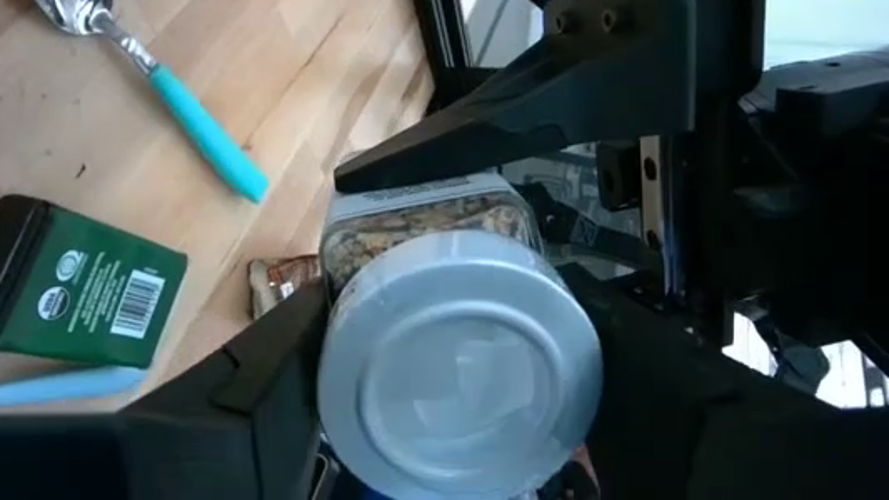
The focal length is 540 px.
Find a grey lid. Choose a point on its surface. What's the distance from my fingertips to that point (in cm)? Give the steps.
Where the fingertips would meet: pixel (441, 299), depth ≈ 11.0 cm
Grey lid: pixel (457, 375), depth ≈ 8.0 cm
Forward = object depth − fingertip depth = 8.0 − 11.0 = -3.0 cm
Right of the fingertips ≈ 0.0 cm
Down from the fingertips ≈ 0.6 cm
Total distance = √(forward² + right² + down²) = √((-3.0)² + 0.0² + 0.6²) = 3.1 cm
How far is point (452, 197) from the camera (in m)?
0.110
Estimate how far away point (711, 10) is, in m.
0.107
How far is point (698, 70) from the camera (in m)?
0.111
